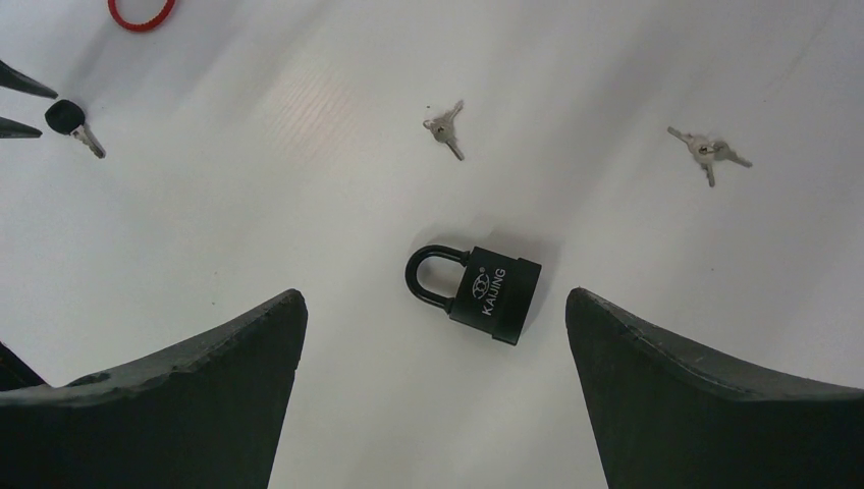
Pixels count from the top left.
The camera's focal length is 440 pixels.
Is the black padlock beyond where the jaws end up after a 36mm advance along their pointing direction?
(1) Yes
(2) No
1

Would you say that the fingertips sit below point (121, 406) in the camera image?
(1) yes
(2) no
2

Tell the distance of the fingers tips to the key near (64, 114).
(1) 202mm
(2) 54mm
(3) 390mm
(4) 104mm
3

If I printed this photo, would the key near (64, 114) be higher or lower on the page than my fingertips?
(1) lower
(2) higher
2

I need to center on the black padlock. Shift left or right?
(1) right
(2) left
1

